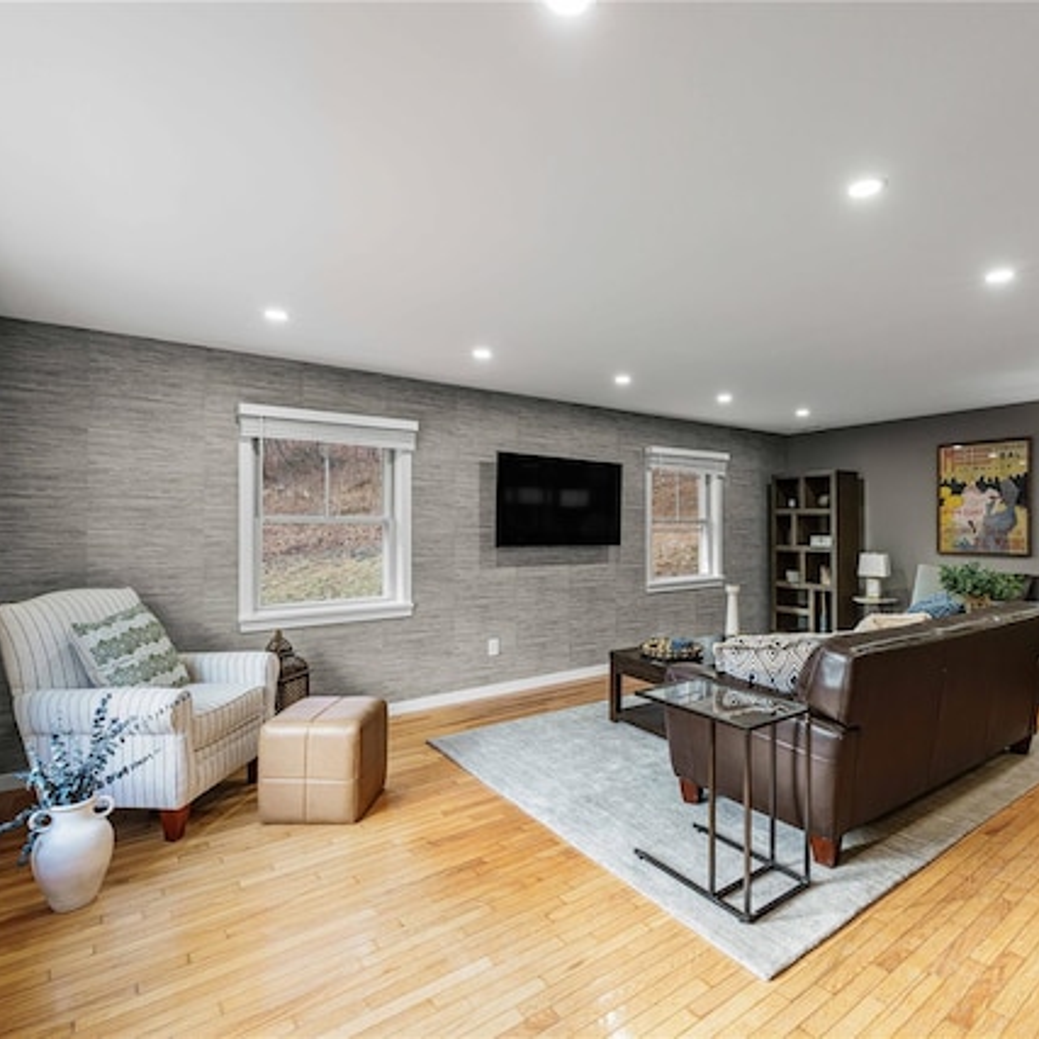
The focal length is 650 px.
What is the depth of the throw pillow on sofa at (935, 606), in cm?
464.8
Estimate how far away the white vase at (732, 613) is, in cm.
485.9
